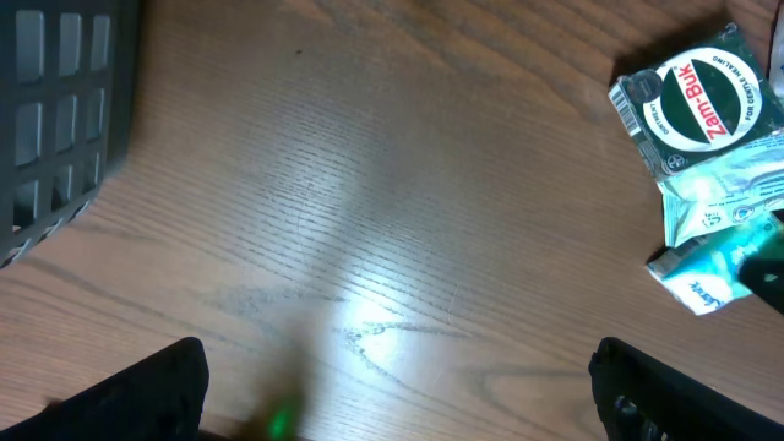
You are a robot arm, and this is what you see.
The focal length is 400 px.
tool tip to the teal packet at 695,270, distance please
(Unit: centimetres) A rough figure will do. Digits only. 26
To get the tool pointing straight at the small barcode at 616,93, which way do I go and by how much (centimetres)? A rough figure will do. 13 right / 4 up
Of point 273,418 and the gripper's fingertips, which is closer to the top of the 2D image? the gripper's fingertips
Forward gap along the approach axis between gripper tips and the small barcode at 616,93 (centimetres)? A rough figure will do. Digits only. 17
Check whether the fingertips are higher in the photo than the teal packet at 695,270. no
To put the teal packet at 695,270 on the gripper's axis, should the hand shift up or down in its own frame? down
